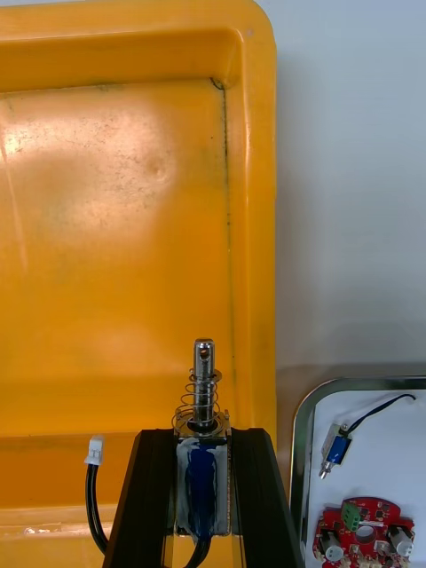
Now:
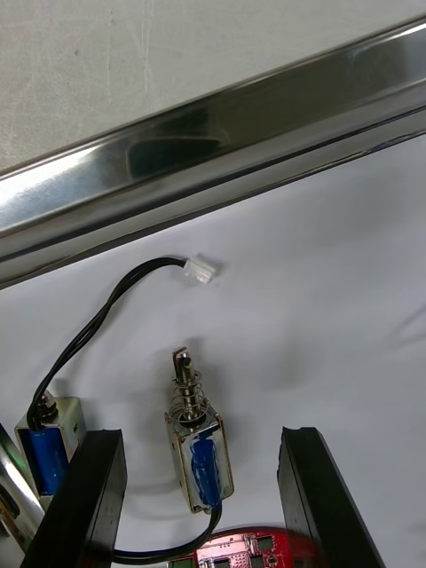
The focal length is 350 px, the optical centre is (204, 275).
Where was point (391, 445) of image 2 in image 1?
out of view
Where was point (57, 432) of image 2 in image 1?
[348, 440]
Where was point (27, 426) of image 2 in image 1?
[338, 435]
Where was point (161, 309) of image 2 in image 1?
[394, 407]
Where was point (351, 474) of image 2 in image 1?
out of view
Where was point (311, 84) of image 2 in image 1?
out of view
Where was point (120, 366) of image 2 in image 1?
[369, 422]
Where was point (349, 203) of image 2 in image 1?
out of view
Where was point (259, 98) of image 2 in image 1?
out of view
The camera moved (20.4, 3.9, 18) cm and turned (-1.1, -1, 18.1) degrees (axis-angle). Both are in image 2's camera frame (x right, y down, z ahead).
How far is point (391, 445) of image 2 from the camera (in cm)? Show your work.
Match in image 1: out of view, so can't triangulate
Estimated depth ≈ 12.9 cm
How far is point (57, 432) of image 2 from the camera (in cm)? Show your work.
Match in image 1: (348, 440)
Lens distortion: small
Corrected for the turn = (348, 440) rotated by (1.1, 1, -18.1) degrees = (397, 380)
Disparity in x = 397 - 57 = 340 px
Pixels from centre = 397 - 204 = 193 px
Depth = (focal length · move right - pixels from centre · move ahead) / disparity = (350 · 20.4 - 193 · 18) / 340 = (7140 - 3474) / 340 = 3666 / 340 = 10.8 cm
